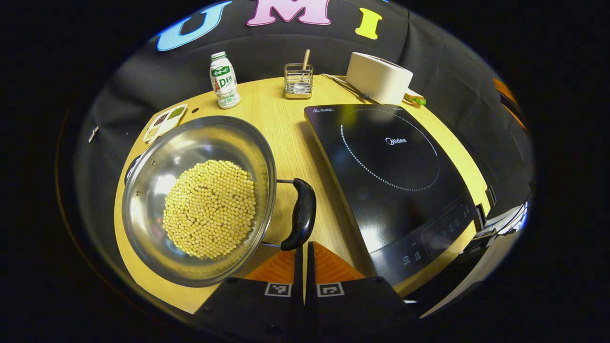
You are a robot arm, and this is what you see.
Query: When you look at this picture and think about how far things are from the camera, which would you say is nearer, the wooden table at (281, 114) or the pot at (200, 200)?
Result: pot
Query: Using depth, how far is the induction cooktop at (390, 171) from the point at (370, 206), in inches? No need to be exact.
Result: 3
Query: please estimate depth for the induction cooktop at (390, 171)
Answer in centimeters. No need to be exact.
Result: 19
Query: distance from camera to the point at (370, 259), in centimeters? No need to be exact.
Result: 13
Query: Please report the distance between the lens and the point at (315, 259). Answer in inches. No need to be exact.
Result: 4
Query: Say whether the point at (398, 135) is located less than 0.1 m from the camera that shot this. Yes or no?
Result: no
